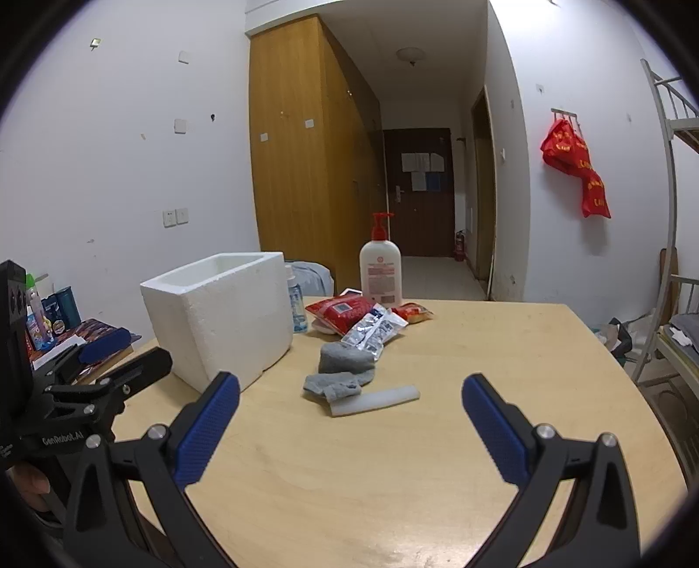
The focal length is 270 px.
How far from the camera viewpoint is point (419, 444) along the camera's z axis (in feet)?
0.783

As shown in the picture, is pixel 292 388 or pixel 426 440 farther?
pixel 292 388

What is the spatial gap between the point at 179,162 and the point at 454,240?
3.700 meters

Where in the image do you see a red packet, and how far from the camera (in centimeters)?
(343, 312), 44.9 centimeters

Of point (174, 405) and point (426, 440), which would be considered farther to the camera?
point (174, 405)

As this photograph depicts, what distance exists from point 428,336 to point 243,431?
1.066ft

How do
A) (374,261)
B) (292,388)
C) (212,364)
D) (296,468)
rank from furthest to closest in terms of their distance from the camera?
1. (374,261)
2. (292,388)
3. (212,364)
4. (296,468)

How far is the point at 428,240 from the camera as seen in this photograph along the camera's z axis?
398.3 centimetres

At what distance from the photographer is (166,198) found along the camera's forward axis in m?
1.064

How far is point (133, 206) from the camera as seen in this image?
2.888 ft

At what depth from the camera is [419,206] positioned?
12.587 feet

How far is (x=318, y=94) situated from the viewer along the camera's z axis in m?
1.403

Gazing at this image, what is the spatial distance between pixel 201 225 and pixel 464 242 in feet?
11.471

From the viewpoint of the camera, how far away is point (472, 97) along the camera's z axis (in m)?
2.142

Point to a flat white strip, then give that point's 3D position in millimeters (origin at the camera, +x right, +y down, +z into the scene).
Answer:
[376,400], at (31, 120, 297)

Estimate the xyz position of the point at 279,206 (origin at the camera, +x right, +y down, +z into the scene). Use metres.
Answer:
(-0.500, -0.641, 1.780)

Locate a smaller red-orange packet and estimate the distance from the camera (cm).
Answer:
(411, 312), 47.8 cm

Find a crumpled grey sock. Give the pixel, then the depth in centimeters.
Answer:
(338, 366), 35.3 centimeters

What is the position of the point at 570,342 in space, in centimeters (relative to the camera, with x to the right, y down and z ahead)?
(39.3, 8.1, 35.2)

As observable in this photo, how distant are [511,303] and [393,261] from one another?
294mm

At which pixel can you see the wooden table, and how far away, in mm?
[437,437], 244 mm

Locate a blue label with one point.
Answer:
[297, 306]

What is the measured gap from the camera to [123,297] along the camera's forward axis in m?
0.875
